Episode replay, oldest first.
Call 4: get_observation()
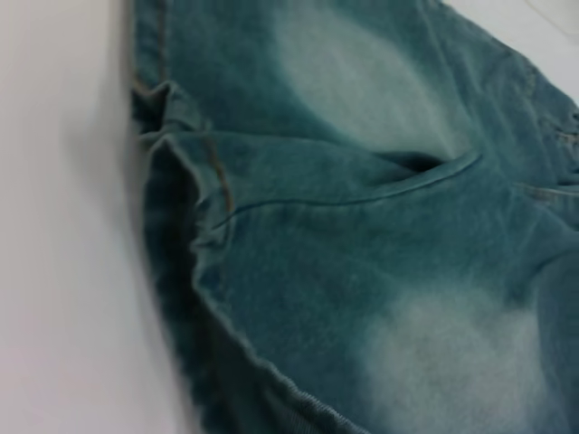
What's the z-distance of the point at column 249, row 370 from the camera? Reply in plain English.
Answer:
Roughly 190 millimetres.
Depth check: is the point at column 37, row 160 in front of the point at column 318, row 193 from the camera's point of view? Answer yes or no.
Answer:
Yes
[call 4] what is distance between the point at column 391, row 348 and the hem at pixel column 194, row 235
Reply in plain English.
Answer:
Estimated: 109 millimetres.
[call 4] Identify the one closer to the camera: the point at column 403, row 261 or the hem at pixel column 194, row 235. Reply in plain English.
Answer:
The hem at pixel column 194, row 235 is in front.
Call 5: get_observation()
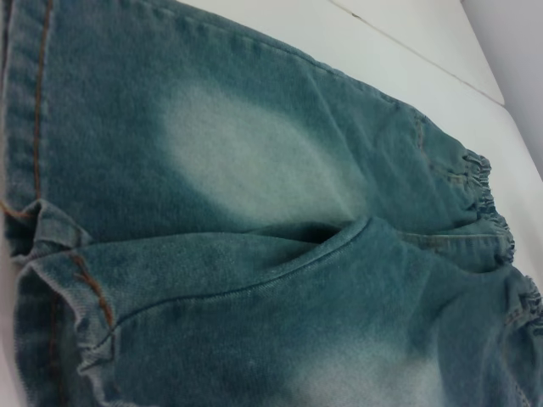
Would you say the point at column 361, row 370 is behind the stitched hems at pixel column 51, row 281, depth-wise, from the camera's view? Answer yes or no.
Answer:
Yes
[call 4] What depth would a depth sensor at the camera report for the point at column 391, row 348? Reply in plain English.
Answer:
Depth: 247 millimetres.
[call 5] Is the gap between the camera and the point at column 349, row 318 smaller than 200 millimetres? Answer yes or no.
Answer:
No
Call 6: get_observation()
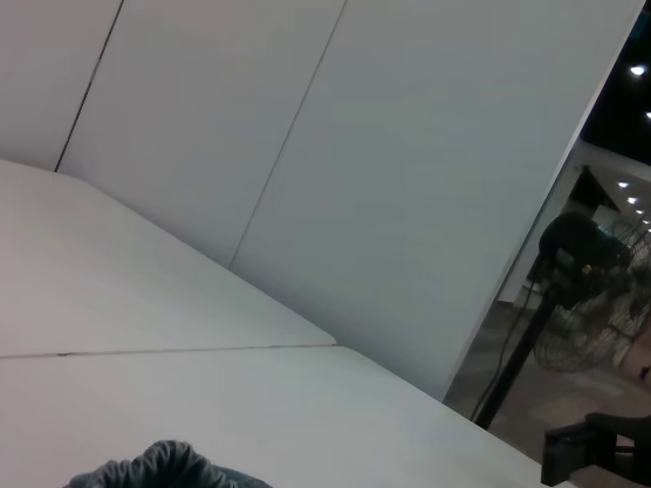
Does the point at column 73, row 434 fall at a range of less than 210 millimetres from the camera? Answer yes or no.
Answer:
No
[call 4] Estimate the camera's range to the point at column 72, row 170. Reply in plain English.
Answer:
I'd say 182 millimetres.
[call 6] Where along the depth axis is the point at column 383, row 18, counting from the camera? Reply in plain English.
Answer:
Its depth is about 998 millimetres.
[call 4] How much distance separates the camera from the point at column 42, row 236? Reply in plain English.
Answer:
Around 168 millimetres.
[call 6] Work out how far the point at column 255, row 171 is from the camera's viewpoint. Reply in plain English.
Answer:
Roughly 1069 millimetres.
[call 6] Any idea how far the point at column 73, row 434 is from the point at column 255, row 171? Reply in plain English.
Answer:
The distance is about 674 millimetres.
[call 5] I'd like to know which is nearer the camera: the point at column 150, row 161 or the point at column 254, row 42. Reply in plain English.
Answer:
The point at column 150, row 161 is nearer.
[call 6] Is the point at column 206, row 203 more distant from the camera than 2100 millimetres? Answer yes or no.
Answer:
No
